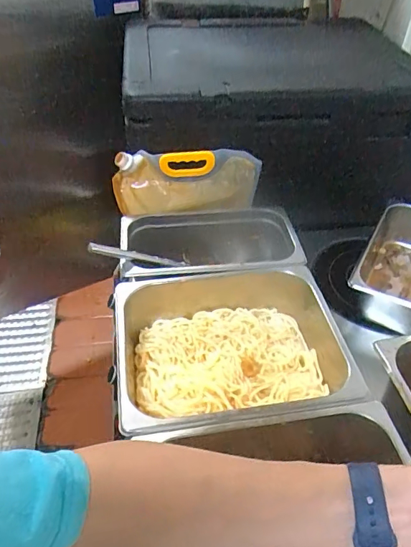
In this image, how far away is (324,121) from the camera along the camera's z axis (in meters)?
0.92

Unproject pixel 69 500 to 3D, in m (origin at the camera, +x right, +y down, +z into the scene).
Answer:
(-0.091, 0.152, 0.307)

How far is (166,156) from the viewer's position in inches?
32.42

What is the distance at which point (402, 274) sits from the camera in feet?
3.32

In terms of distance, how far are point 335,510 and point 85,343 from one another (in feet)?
5.86

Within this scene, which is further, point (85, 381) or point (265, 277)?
point (85, 381)

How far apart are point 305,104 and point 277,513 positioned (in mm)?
773

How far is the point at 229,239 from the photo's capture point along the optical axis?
93.3cm

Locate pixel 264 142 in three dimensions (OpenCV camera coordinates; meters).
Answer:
(0.122, -0.273, 0.941)

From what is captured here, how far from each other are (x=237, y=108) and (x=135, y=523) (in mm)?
774

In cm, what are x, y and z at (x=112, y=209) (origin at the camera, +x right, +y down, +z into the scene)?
(-37.0, -25.3, 180.1)

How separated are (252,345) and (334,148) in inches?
18.83

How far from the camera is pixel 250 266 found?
0.77 meters

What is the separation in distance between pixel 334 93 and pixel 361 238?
13.36 inches

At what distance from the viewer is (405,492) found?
30.1cm

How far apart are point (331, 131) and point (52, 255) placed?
47.12 inches

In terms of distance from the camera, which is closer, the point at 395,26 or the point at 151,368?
the point at 151,368

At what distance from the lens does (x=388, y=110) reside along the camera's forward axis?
2.883ft

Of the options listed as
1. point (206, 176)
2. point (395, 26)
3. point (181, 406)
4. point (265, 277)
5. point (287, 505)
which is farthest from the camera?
point (395, 26)

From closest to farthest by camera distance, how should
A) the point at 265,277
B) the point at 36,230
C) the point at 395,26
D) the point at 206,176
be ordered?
the point at 265,277, the point at 206,176, the point at 395,26, the point at 36,230

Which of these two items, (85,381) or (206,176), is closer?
(206,176)

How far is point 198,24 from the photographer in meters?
1.12

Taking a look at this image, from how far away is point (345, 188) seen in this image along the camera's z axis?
1015mm
